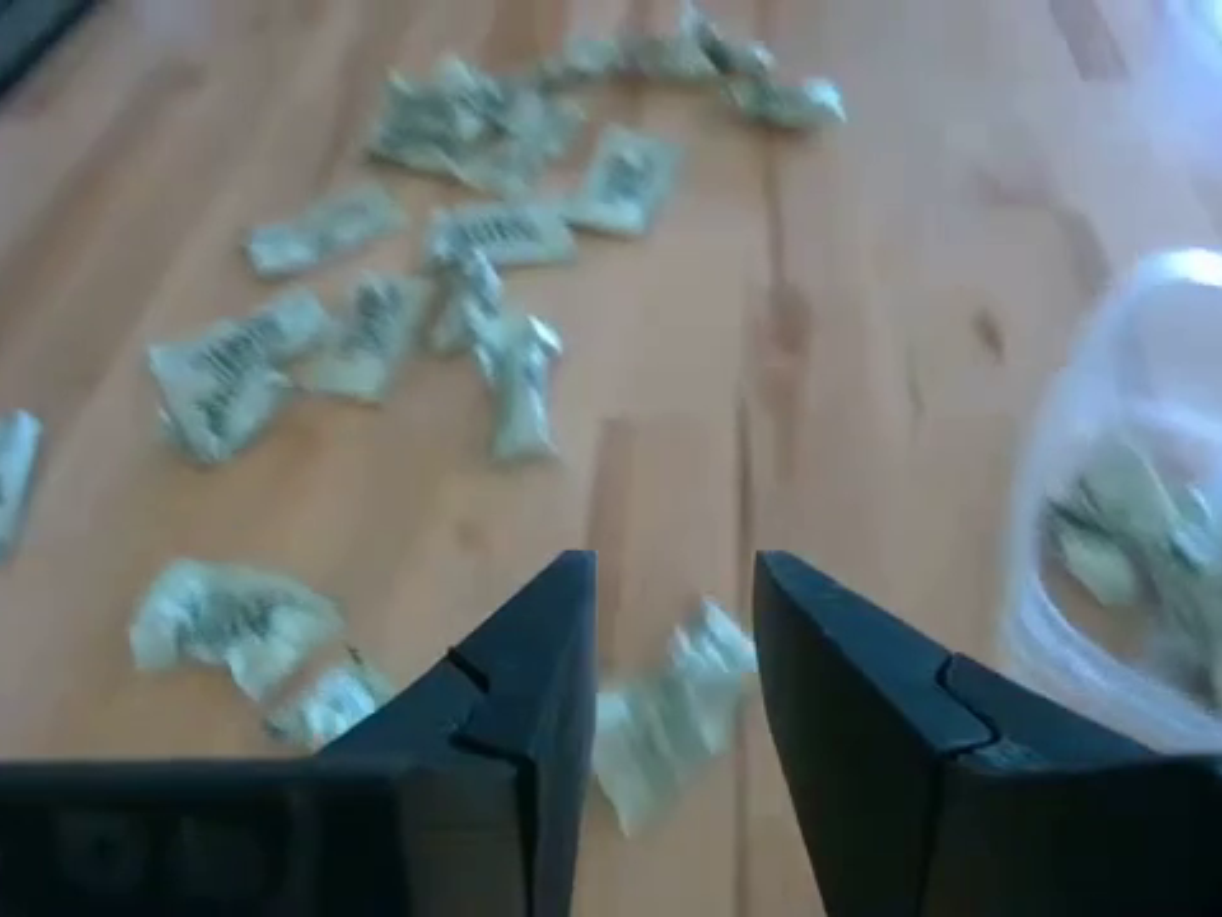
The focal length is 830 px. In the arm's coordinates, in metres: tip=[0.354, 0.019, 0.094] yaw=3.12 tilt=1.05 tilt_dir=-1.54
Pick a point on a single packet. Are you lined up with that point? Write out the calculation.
Single packet: at (673, 711)
Spot straight below the gripper: (702, 825)
Offset right in the image ≈ -0.005 m
Offset up in the image ≈ 0.023 m
Image right, in the arm's axes = (cos(yaw), sin(yaw)) = (cos(3.12), sin(3.12)) = (-1.000, 0.022)
Image up, in the arm's axes = (-sin(yaw), cos(yaw)) = (-0.022, -1.000)
Move = offset right * image right + offset up * image up = -0.005 * (-1.000, 0.022) + 0.023 * (-0.022, -1.000) = (0.004, -0.023) m
Target = tip + move = (0.354, 0.019) + (0.004, -0.023) = (0.358, -0.004) m
Length of the move = sqrt(0.004^2 + (-0.023)^2) = 0.023 m
Lined up (within 0.02 m)? 0.023 >= 0.02, so no
